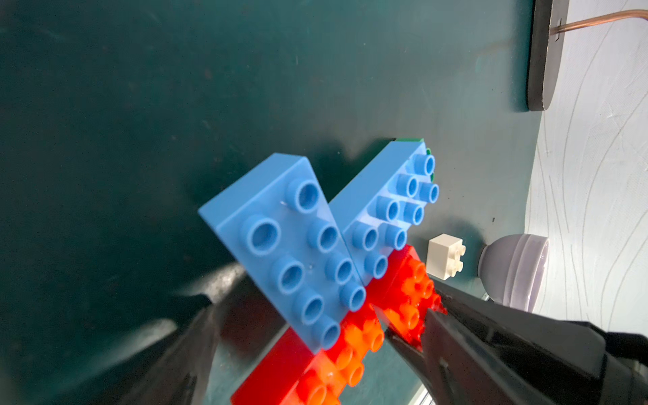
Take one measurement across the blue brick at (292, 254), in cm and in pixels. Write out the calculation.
Physical size ≈ 2.8 cm
Edges: (256, 284), (334, 221)
Apparent size = √((334 − 256)² + (284 − 221)²) = 100 px
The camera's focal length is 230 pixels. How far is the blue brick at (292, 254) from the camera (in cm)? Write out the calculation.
Depth = focal length × physical size ÷ apparent size = 230 × 2.8 ÷ 100 = 6.4 cm
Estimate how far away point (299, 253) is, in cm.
6.9
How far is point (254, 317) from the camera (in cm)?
10.9
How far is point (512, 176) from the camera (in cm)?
39.3
